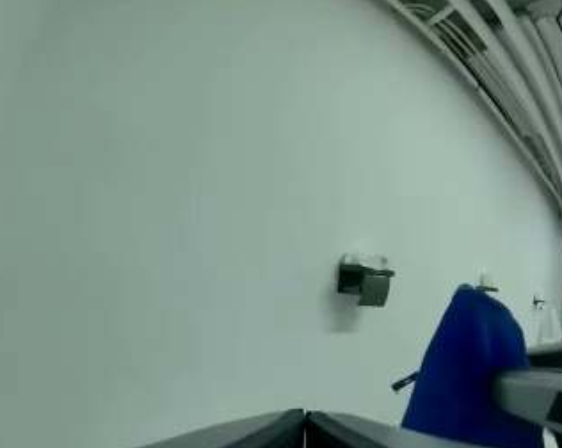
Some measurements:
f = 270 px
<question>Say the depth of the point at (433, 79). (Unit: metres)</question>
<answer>1.389 metres.</answer>
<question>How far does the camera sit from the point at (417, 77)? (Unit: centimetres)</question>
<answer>130.2 centimetres.</answer>
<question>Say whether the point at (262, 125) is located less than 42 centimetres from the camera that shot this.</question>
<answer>Nope.</answer>
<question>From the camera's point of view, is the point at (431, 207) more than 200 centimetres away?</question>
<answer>Nope.</answer>
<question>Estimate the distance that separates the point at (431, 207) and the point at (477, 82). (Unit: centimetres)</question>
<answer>122.5 centimetres.</answer>
